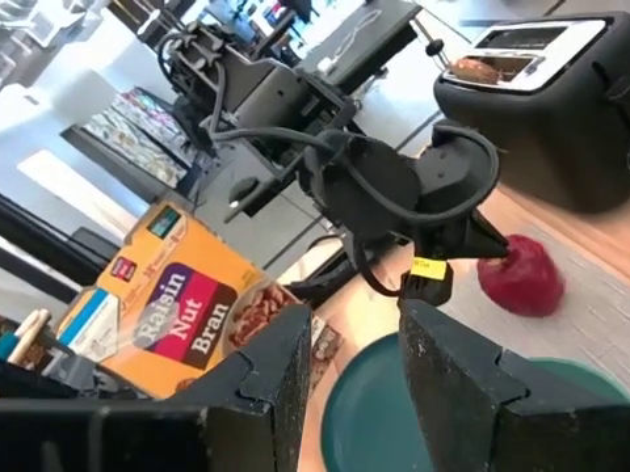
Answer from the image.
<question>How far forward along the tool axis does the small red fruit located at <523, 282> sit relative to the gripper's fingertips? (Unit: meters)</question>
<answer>Approx. 0.277 m</answer>
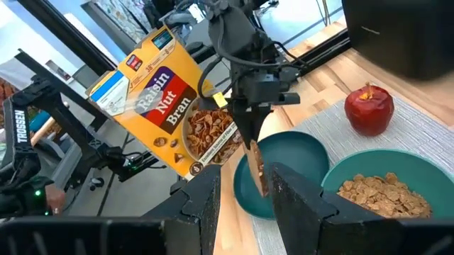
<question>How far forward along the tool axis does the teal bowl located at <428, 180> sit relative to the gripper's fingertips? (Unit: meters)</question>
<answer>Approx. 0.156 m</answer>
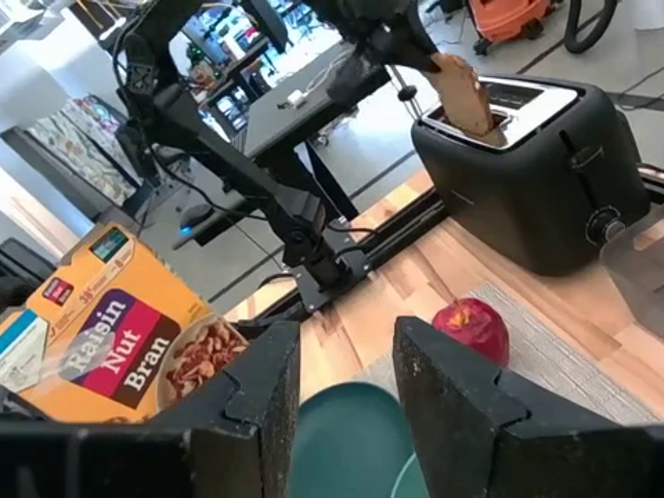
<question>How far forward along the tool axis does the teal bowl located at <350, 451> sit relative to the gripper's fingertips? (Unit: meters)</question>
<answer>Approx. 0.290 m</answer>
